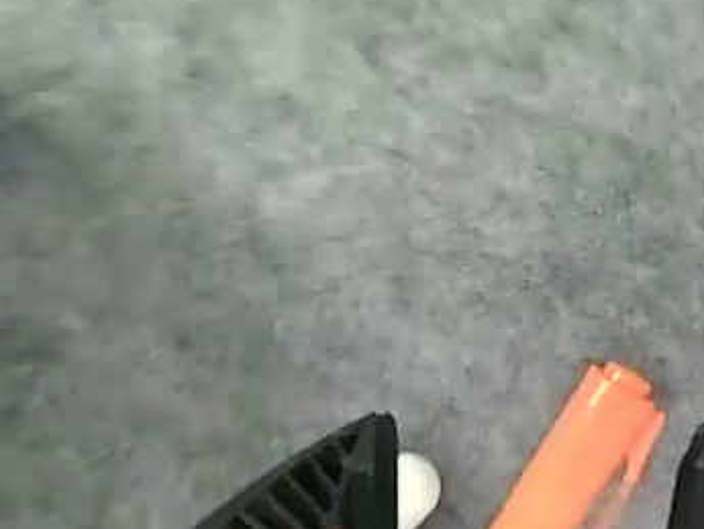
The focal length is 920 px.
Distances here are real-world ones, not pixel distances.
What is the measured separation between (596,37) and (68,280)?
0.340ft

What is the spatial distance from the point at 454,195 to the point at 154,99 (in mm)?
58

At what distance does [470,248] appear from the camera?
155 mm

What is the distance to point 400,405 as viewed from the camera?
6.20 inches

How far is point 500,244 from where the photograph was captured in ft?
0.503

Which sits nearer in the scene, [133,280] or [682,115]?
[682,115]

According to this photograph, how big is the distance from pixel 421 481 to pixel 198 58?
84 millimetres

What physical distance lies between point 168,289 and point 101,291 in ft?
0.043

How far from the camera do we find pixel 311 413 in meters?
0.162

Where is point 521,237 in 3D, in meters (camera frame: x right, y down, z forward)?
(0.028, -0.005, 0.152)

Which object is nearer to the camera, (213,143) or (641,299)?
(641,299)

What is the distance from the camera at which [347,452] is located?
120mm

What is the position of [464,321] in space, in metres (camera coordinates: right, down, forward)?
(0.019, 0.010, 0.155)

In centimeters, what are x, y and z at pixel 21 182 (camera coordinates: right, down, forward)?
(-6.0, -1.5, 18.0)

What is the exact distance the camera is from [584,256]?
0.489 feet

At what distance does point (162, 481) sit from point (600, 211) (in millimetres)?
91

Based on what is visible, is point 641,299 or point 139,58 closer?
point 641,299

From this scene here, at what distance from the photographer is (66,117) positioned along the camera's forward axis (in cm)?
17.8

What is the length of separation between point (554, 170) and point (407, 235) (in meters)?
0.027

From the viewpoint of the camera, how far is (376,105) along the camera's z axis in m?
0.161

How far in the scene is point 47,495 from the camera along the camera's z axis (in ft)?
0.580
